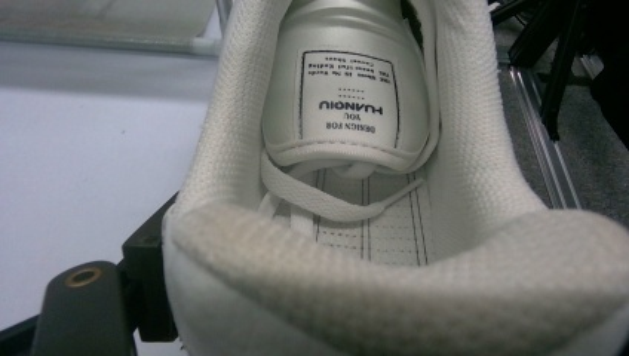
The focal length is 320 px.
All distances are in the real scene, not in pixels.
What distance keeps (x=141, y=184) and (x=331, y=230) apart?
4.95 inches

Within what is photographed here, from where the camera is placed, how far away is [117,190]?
17.5 centimetres

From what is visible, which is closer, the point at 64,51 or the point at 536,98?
the point at 64,51

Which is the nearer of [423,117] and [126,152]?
[423,117]

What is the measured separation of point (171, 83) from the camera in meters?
0.21

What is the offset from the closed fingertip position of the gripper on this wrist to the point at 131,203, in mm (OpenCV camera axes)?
(-106, 8, 59)

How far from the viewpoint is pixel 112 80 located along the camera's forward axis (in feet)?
0.70

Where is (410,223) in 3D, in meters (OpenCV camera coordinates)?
(0.031, 0.015, 0.103)

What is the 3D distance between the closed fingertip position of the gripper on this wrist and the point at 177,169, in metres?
0.11

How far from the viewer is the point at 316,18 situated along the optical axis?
108 mm

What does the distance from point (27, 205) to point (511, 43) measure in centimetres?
163.0

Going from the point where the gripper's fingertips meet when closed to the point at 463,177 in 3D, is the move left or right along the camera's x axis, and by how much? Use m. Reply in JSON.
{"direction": "right", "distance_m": 0.030}

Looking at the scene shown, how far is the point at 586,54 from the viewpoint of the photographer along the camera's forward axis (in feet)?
4.00

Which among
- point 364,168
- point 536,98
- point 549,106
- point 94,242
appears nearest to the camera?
point 364,168

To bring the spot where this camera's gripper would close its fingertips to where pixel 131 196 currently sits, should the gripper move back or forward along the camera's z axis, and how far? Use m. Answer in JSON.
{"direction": "forward", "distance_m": 0.061}

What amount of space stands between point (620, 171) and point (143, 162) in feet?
4.42

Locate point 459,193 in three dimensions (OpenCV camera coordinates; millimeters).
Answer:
(39, 4, 85)

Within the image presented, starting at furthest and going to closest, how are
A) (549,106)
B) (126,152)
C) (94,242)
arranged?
(549,106) > (126,152) > (94,242)

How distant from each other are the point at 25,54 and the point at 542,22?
149.8 centimetres

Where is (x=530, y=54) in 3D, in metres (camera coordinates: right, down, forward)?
(0.851, -0.486, 1.257)

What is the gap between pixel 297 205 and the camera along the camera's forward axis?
102 millimetres

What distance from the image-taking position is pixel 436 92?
0.324ft

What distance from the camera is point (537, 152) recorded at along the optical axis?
1044mm

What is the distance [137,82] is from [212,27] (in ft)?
0.23

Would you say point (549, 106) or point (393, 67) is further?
point (549, 106)

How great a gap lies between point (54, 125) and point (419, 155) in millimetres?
213

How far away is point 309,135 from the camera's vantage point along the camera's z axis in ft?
0.31
